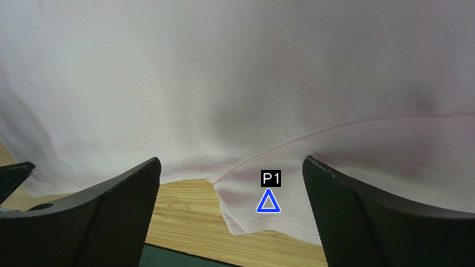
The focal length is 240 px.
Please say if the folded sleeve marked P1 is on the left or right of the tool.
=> right
